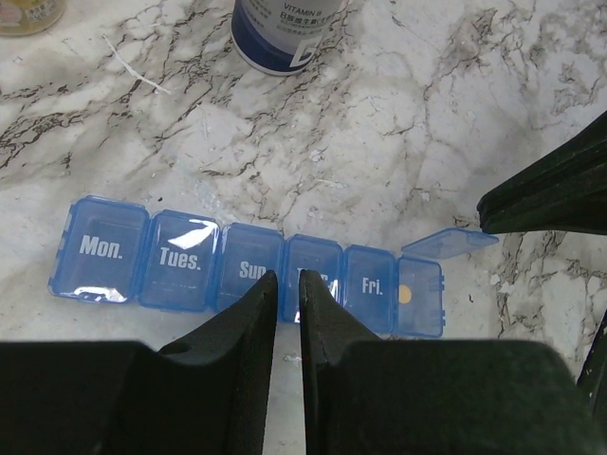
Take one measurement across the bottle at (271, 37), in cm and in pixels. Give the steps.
Actual size ≈ 4.9 cm
Endpoints: (232, 37), (321, 37)
Apparent size = 321 - 232 = 89 px
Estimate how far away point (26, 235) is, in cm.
15.1
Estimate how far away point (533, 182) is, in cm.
13.7
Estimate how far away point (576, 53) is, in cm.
33.1
